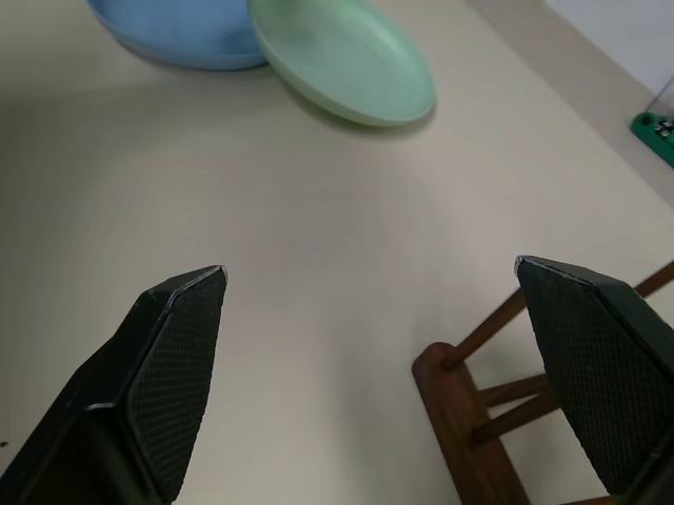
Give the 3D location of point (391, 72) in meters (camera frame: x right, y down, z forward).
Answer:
(0.060, -0.179, 0.413)

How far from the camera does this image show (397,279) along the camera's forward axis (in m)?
0.267

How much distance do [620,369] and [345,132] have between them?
30.4cm

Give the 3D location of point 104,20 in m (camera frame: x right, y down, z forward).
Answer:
(-0.180, -0.185, 0.329)

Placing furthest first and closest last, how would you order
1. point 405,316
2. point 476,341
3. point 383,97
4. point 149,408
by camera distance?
1. point 383,97
2. point 405,316
3. point 476,341
4. point 149,408

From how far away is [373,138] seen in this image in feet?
1.142

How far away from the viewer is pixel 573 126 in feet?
1.461

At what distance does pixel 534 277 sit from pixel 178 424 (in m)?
0.080

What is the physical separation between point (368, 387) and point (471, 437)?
0.056 meters

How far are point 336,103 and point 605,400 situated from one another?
29.9 cm

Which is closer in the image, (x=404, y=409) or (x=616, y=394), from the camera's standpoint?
(x=616, y=394)

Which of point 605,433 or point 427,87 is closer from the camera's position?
point 605,433

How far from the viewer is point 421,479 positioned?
0.661 ft

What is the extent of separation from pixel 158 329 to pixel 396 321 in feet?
0.644

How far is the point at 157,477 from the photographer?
63mm

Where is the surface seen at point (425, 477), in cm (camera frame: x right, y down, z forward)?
(4.7, 11.1, 20.3)

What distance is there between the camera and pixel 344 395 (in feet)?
0.711

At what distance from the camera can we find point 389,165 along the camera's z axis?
1.088ft

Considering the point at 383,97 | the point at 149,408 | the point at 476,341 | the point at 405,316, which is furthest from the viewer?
the point at 383,97

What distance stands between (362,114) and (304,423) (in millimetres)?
238

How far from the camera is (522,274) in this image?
10.1cm

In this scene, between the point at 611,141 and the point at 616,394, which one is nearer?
the point at 616,394

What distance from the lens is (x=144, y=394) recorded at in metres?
0.061
